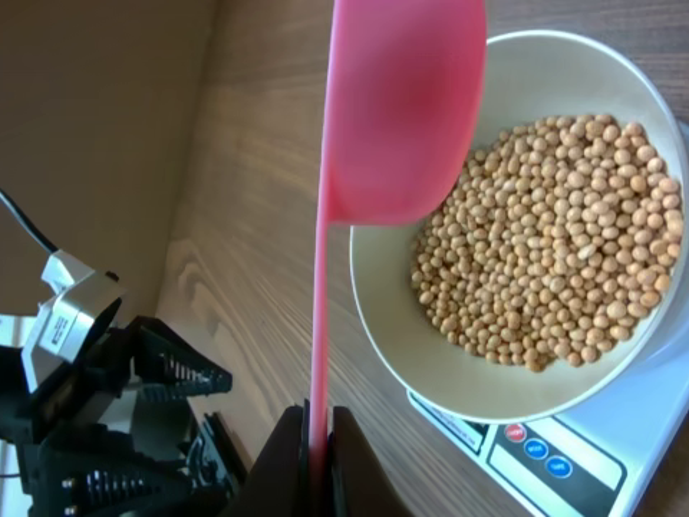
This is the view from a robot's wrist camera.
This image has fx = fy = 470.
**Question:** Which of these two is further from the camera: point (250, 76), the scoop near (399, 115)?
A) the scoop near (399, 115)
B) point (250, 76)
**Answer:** B

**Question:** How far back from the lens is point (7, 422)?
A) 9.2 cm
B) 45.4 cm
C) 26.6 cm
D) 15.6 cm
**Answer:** C

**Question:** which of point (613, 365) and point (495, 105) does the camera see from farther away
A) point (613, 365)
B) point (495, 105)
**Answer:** B

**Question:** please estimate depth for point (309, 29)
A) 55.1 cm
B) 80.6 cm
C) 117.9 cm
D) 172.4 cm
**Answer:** A

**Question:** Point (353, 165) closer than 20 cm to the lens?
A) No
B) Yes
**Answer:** B

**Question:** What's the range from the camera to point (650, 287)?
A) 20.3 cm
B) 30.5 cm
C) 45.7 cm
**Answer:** A

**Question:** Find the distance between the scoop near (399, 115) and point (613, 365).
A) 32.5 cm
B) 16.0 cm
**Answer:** B

